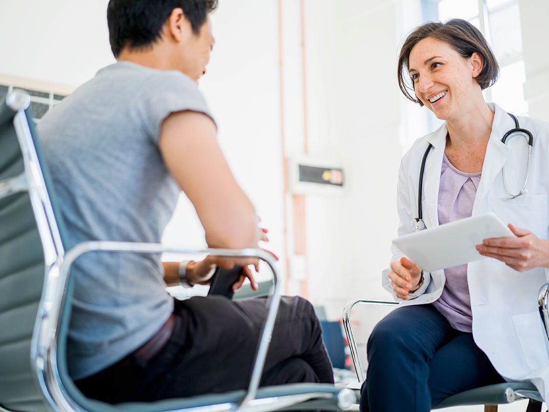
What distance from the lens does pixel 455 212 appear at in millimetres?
1669

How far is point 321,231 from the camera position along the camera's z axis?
4416 mm

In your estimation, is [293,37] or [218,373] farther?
[293,37]

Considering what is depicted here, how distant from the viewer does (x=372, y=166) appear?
437 centimetres

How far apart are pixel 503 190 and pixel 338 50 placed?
3.43 m

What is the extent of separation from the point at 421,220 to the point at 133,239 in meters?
1.00

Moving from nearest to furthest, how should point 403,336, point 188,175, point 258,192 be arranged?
point 188,175 < point 403,336 < point 258,192

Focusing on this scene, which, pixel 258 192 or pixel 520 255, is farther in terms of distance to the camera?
pixel 258 192

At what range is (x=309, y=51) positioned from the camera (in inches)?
182

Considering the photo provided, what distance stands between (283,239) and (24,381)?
3.33 m

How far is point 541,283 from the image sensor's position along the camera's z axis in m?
1.50

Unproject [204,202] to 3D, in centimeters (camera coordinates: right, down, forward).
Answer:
(-11, -1, 89)

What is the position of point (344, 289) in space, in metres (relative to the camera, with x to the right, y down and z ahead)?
(0.55, 0.65, 4.47)

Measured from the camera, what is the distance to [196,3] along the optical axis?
115 cm

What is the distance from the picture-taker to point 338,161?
461 cm

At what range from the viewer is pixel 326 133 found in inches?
181

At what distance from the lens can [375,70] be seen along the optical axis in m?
4.41

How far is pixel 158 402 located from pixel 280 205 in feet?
11.1

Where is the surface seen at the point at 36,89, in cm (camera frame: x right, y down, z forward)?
(-138, -67, 328)

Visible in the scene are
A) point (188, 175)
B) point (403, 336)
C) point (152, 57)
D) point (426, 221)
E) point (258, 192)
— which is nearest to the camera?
point (188, 175)

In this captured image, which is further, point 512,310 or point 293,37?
point 293,37

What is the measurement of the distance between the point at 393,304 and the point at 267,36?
3105mm

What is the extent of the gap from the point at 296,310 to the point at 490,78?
1.18m
